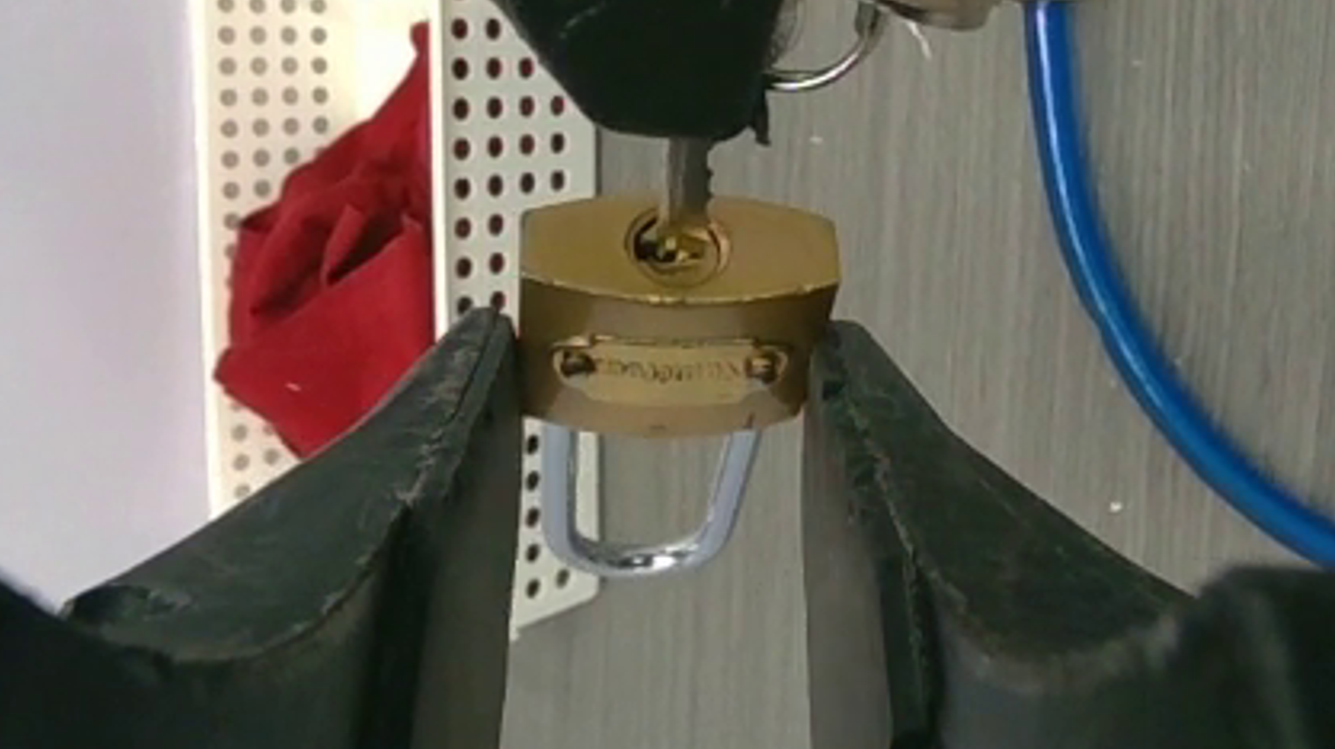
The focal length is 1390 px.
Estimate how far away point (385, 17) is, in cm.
67.1
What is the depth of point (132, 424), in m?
0.664
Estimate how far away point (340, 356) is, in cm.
55.1
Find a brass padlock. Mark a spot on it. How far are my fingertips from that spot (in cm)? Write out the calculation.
Where the fingertips would meet: pixel (645, 351), depth: about 14.9 cm
Brass padlock: pixel (673, 305), depth: about 12.5 cm
Forward = object depth - fingertip depth = 12.5 - 14.9 = -2.4 cm
Right of the fingertips: about 0.3 cm
Down from the fingertips: about -0.7 cm
Straight-line distance = sqrt(forward^2 + right^2 + down^2) = sqrt((-2.4)^2 + 0.3^2 + (-0.7)^2) = 2.5 cm
